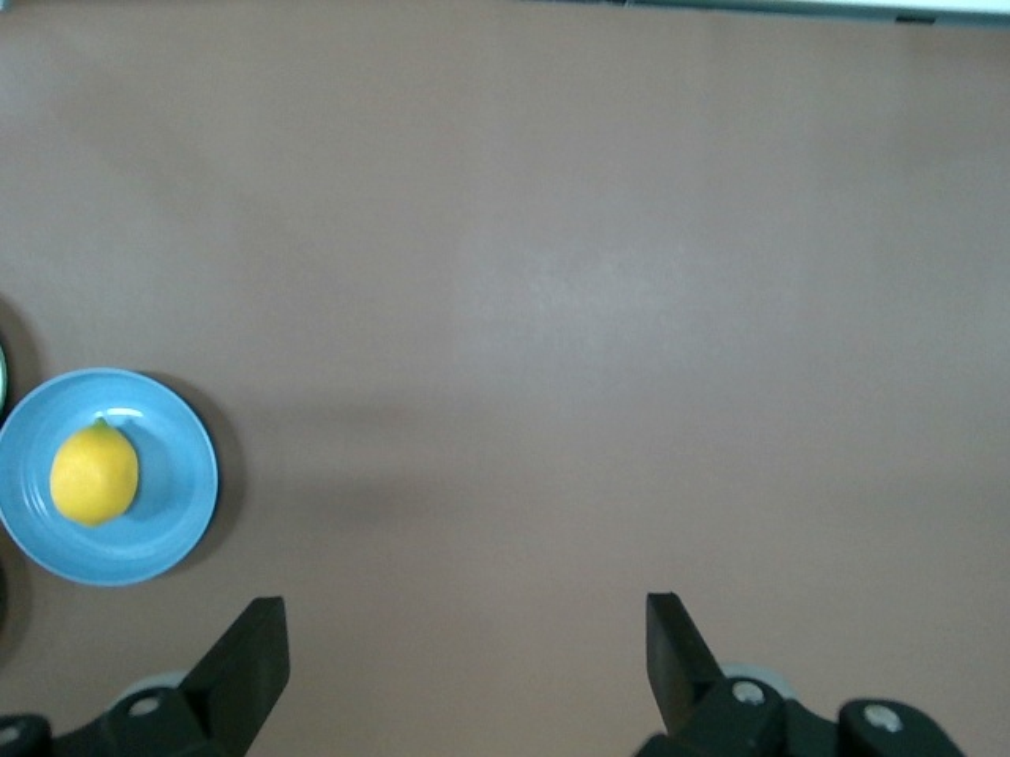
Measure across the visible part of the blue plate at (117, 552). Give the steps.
Real size ≈ 19.6 cm
Edges: (108, 369), (108, 585)
Size in the image = 585 − 369 = 216 px
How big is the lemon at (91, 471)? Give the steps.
Real size ≈ 7.8 cm
Edges: (71, 436), (116, 516)
Size in the image = √((116 − 71)² + (516 − 436)²) = 92 px
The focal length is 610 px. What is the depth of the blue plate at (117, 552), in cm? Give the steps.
Distance = focal length × real size / size in the image = 610 × 19.6 / 216 = 55.4 cm
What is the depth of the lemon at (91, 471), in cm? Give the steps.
Distance = focal length × real size / size in the image = 610 × 7.8 / 92 = 51.7 cm
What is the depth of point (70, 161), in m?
0.55
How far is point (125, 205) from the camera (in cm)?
55.3
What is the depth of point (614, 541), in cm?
58.7
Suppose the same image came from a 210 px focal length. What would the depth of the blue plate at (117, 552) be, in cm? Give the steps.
Distance = focal length × real size / size in the image = 210 × 19.6 / 216 = 19.1 cm
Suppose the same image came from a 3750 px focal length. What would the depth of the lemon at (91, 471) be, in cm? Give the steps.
Distance = focal length × real size / size in the image = 3750 × 7.8 / 92 = 317.9 cm
